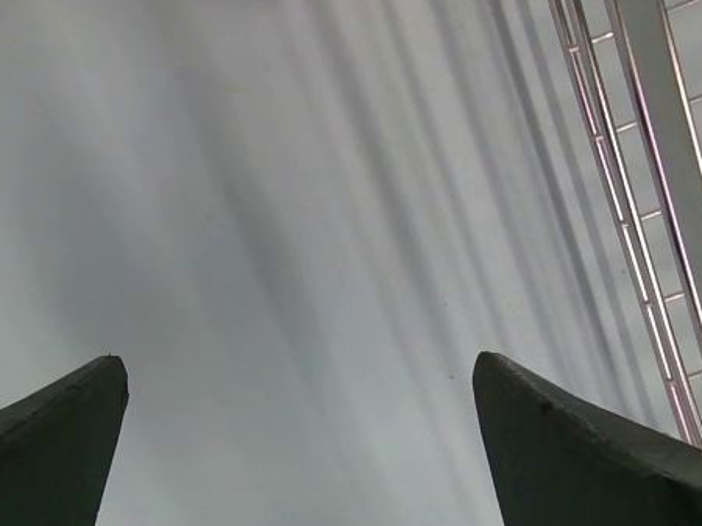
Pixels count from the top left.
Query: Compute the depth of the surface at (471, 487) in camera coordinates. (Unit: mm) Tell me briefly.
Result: The surface at (471, 487) is at a depth of 255 mm.
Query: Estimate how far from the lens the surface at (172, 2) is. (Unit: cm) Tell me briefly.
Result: From the viewpoint of this photo, the surface at (172, 2) is 22.1 cm away.
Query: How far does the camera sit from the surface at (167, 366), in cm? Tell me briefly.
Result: From the viewpoint of this photo, the surface at (167, 366) is 24.4 cm away.
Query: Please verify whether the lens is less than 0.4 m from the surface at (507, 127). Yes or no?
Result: Yes
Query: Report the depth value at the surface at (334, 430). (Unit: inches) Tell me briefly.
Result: The surface at (334, 430) is at a depth of 9.8 in.
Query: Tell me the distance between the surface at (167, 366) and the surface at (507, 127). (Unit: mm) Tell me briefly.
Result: distance from the surface at (167, 366) to the surface at (507, 127) is roughly 162 mm
